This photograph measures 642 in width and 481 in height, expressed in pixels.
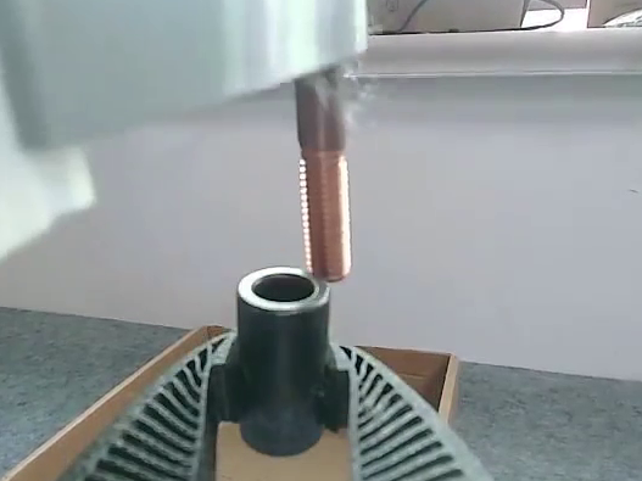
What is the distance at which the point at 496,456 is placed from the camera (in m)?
0.364

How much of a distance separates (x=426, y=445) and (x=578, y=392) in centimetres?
39.8

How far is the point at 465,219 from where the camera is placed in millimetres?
422

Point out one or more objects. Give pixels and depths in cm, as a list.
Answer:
- black sleeve [282, 322]: 10.3 cm

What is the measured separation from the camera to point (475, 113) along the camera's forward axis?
0.393m

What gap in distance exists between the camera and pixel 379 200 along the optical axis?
0.434m

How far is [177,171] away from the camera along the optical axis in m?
0.474

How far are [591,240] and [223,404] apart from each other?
366mm

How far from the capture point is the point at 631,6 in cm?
37.8

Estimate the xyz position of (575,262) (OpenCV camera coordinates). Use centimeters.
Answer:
(18.9, 1.6, 41.0)

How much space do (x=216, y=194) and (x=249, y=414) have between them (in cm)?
37.4

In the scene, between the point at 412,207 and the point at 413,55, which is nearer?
the point at 413,55

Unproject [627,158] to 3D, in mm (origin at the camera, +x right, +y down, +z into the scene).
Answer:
(210, -56, 378)

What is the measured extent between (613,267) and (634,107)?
0.374 ft

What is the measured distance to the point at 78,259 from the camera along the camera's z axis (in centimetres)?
53.7

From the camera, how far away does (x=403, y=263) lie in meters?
0.448

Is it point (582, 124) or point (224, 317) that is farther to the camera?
point (224, 317)

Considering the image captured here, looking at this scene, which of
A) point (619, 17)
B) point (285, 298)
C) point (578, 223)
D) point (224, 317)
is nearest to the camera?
point (285, 298)
